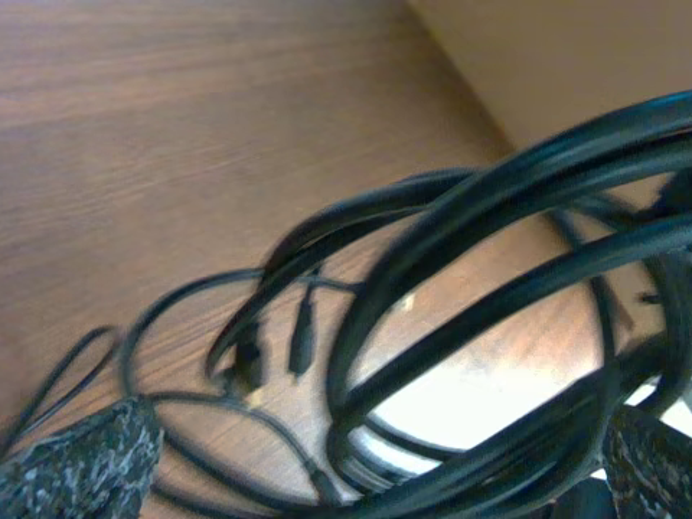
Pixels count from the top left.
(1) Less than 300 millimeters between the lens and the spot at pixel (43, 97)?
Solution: No
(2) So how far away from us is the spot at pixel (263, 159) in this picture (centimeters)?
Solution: 58.2 centimeters from the camera.
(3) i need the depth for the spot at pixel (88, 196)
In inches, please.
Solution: Estimated at 18.2 inches.
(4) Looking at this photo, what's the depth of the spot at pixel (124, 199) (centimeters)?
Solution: It's 47.8 centimeters away.
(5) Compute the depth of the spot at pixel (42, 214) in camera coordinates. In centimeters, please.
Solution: I'd estimate 43.7 centimeters.
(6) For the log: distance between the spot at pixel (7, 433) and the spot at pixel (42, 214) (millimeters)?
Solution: The distance is about 184 millimeters.
